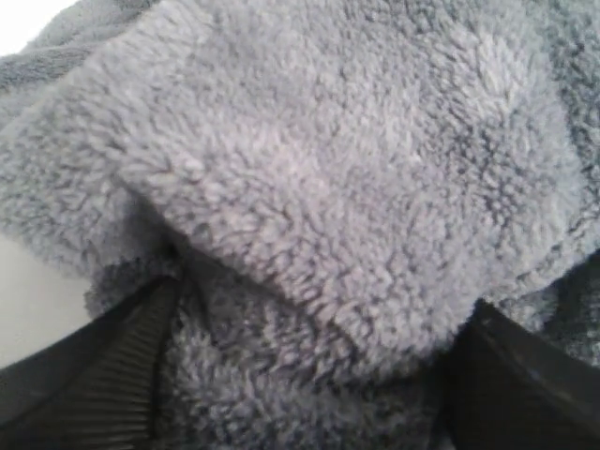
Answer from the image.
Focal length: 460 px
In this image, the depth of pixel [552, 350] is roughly 8.2cm.
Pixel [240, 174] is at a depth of 8.3cm.
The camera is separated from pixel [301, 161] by 8.7cm.
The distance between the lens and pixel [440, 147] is 9.5cm.
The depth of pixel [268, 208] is 8.2cm.
